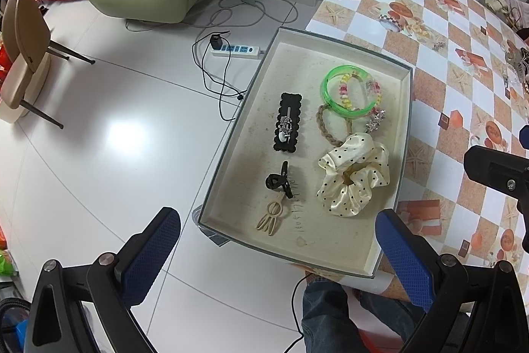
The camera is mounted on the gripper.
Would light from a torch held at the polka-dot scrunchie have to travel left or right across the picture to reach the beige clip? Return JSON. -> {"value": "left"}
Moving leftward in the image from the polka-dot scrunchie, is the gripper heading toward or away from the beige clip? Return JSON. -> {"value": "toward"}
For a loop over y counting down from height-1 in top-left-origin pixel coordinates, which is reached first, the polka-dot scrunchie or the black barrette? Return JSON. -> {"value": "the polka-dot scrunchie"}
